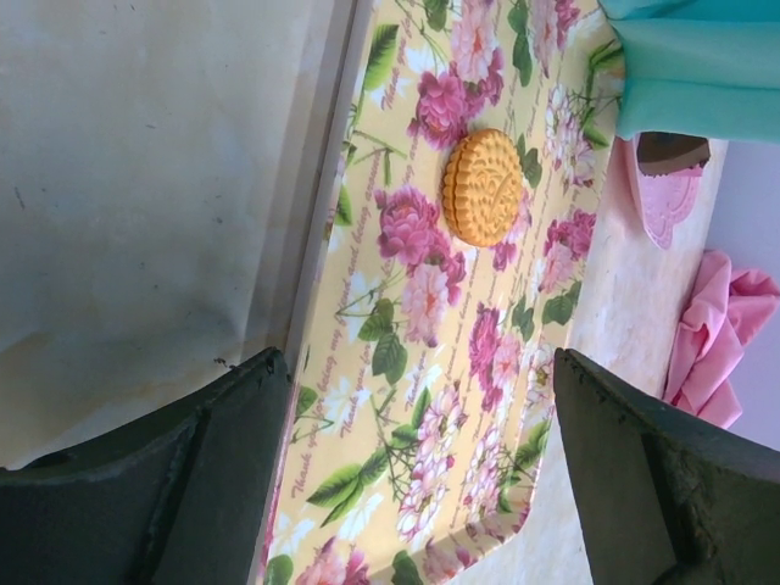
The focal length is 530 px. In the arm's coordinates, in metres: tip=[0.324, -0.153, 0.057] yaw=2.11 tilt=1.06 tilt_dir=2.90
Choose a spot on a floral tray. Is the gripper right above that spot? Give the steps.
Floral tray: pixel (438, 317)
Going straight down, the gripper lands at: (320, 334)
Offset right in the picture ≈ 0.064 m
Offset up in the picture ≈ -0.006 m, ignoring height (the point only appears above the landing spot because of the viewpoint)
Picture right, in the arm's axes = (cos(yaw), sin(yaw)) = (cos(2.11), sin(2.11)) = (-0.513, 0.858)
Picture up, in the arm's axes = (-sin(yaw), cos(yaw)) = (-0.858, -0.513)
Move = offset right * picture right + offset up * picture up = 0.064 * (-0.513, 0.858) + (-0.006) * (-0.858, -0.513) = (-0.028, 0.058) m
New position = tip + move = (0.324, -0.153) + (-0.028, 0.058) = (0.296, -0.095) m
Length of the move = sqrt((-0.028)^2 + 0.058^2) = 0.064 m
Lined up (within 0.02 m)? 0.064 >= 0.02, so no
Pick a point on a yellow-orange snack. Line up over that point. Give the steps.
Yellow-orange snack: pixel (484, 170)
Going straight down, the gripper lands at: (320, 334)
Offset right in the picture ≈ 0.074 m
Offset up in the picture ≈ 0.055 m
Picture right, in the arm's axes = (cos(yaw), sin(yaw)) = (cos(2.11), sin(2.11)) = (-0.513, 0.858)
Picture up, in the arm's axes = (-sin(yaw), cos(yaw)) = (-0.858, -0.513)
Move = offset right * picture right + offset up * picture up = 0.074 * (-0.513, 0.858) + 0.055 * (-0.858, -0.513) = (-0.085, 0.035) m
New position = tip + move = (0.324, -0.153) + (-0.085, 0.035) = (0.239, -0.118) m
Length of the move = sqrt((-0.085)^2 + 0.035^2) = 0.092 m
Lined up to begin with (within 0.02 m)? 0.092 >= 0.02, so no
